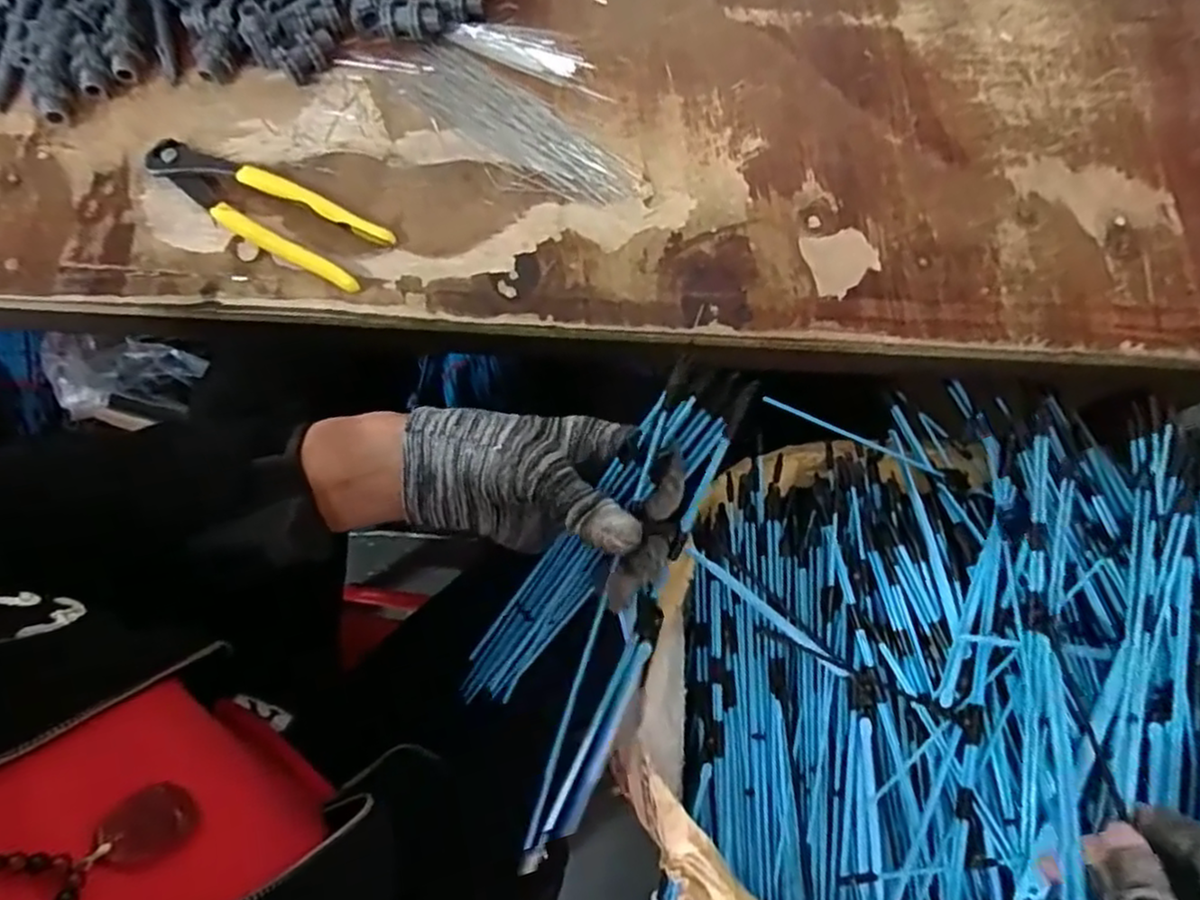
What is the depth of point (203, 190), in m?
0.44
